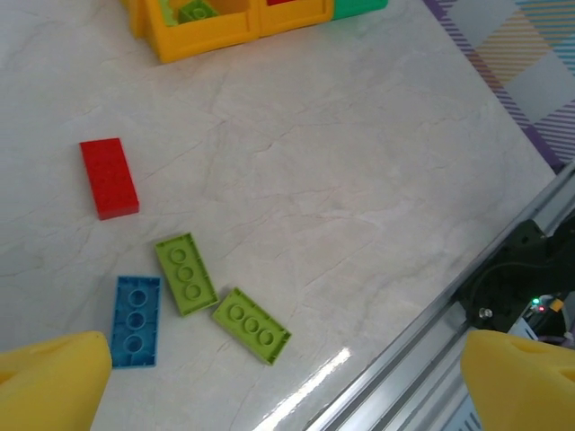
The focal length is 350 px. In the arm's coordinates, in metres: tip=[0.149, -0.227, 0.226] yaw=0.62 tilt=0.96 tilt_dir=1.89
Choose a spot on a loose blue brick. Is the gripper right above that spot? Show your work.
Loose blue brick: at (137, 320)
Where the gripper would land: (176, 371)
Error right in the picture ≈ -0.035 m
Error up in the picture ≈ 0.034 m
Picture right, in the arm's axes = (cos(yaw), sin(yaw)) = (cos(0.62), sin(0.62)) = (0.814, 0.581)
Picture up, in the arm's axes = (-sin(yaw), cos(yaw)) = (-0.581, 0.814)
Move = error right × picture right + error up × picture up = -0.035 × (0.814, 0.581) + 0.034 × (-0.581, 0.814) = (-0.048, 0.007) m
New position = tip + move = (0.149, -0.227) + (-0.048, 0.007) = (0.101, -0.220) m
Length of the move = √((-0.048)² + 0.007²) = 0.049 m
Lined up (within 0.02 m)? 0.049 ≥ 0.02, so no
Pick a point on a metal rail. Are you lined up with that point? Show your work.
Metal rail: at (436, 334)
Where the gripper would land: (176, 371)
Error right in the picture ≈ 0.260 m
Error up in the picture ≈ 0.037 m
Picture right, in the arm's axes = (cos(yaw), sin(yaw)) = (cos(0.62), sin(0.62)) = (0.814, 0.581)
Picture up, in the arm's axes = (-sin(yaw), cos(yaw)) = (-0.581, 0.814)
Move = error right × picture right + error up × picture up = 0.260 × (0.814, 0.581) + 0.037 × (-0.581, 0.814) = (0.190, 0.181) m
New position = tip + move = (0.149, -0.227) + (0.190, 0.181) = (0.339, -0.046) m
Length of the move = √(0.190² + 0.181²) = 0.262 m
Lined up (within 0.02 m)? 0.262 ≥ 0.02, so no
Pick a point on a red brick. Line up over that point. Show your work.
Red brick: at (109, 177)
Where the gripper would land: (176, 371)
Error right in the picture ≈ -0.073 m
Error up in the picture ≈ 0.142 m
Picture right, in the arm's axes = (cos(yaw), sin(yaw)) = (cos(0.62), sin(0.62)) = (0.814, 0.581)
Picture up, in the arm's axes = (-sin(yaw), cos(yaw)) = (-0.581, 0.814)
Move = error right × picture right + error up × picture up = -0.073 × (0.814, 0.581) + 0.142 × (-0.581, 0.814) = (-0.142, 0.073) m
New position = tip + move = (0.149, -0.227) + (-0.142, 0.073) = (0.007, -0.154) m
Length of the move = √((-0.142)² + 0.073²) = 0.160 m
Lined up before moving (within 0.02 m)? 0.160 ≥ 0.02, so no
